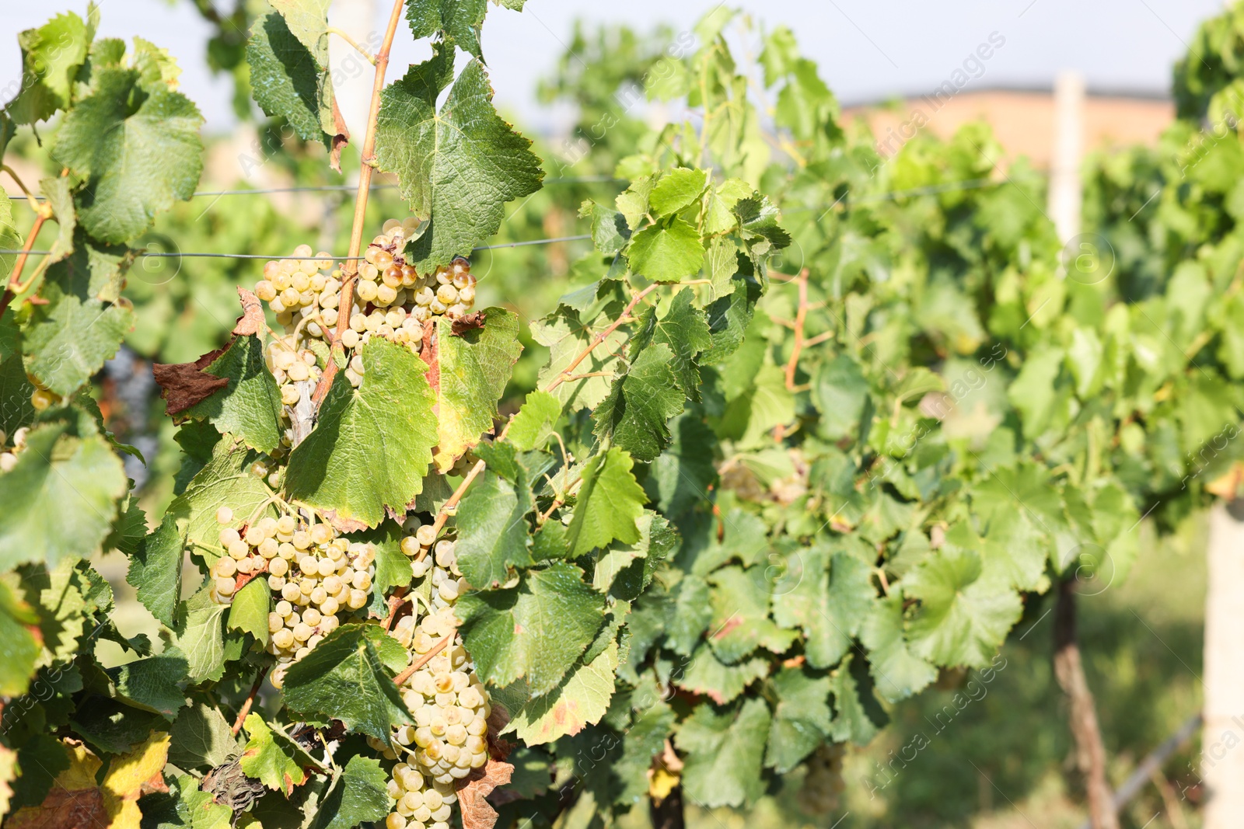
Check whether the width of the green grape leaf at pixel (451, 155) is under 3 inches.
No.
Determine whether the sunlit grape bunch at pixel (294, 578) is narrower than 9 inches.
Yes.
Of the grapevine branch at pixel (798, 331) and the green grape leaf at pixel (451, 155), which has the smaller depth?
green grape leaf
what is distance of the bunch of grapes at pixel (370, 311) to the camera
[inches] Number only.
31.2
How far does the camera sit from the sunlit grape bunch at pixel (294, 578) in inches? Number only.
29.7
